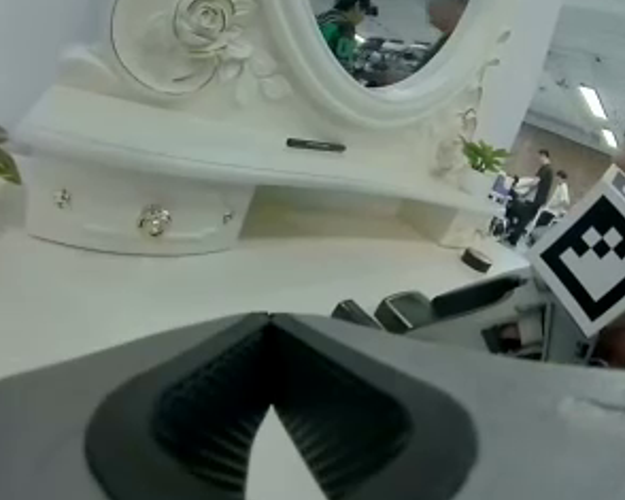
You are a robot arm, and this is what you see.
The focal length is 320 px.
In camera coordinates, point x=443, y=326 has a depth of 9.6 inches.
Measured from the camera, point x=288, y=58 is 12.2 inches away.
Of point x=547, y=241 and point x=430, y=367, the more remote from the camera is point x=547, y=241.
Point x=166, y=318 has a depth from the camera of 7.9 inches.
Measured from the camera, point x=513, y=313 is 8.0 inches away.
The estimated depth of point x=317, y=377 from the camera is 3.7 inches.
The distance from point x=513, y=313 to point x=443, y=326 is 2.1 inches.
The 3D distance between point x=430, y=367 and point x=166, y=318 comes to 6.7 inches.
